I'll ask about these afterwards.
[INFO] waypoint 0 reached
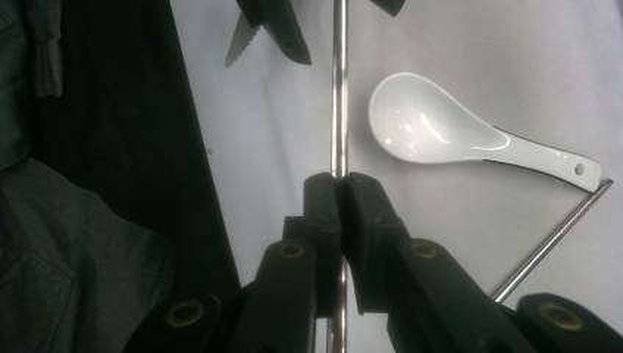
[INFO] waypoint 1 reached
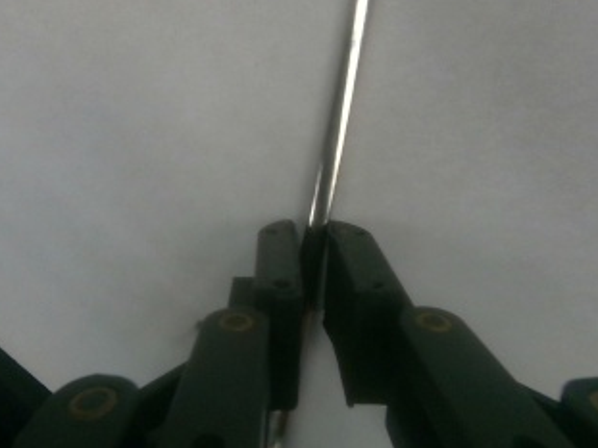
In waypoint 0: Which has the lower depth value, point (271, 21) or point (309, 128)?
point (271, 21)

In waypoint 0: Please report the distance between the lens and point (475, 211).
6.9 in

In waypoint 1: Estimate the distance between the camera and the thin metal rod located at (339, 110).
4.2 in

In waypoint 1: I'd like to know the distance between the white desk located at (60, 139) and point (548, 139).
4.9 in

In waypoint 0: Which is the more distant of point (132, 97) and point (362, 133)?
point (132, 97)

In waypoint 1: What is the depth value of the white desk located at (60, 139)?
4.1 in

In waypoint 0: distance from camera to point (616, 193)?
6.9 in

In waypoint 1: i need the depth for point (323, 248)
3.8 in

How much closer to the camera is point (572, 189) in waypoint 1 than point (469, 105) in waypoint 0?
2.5 in

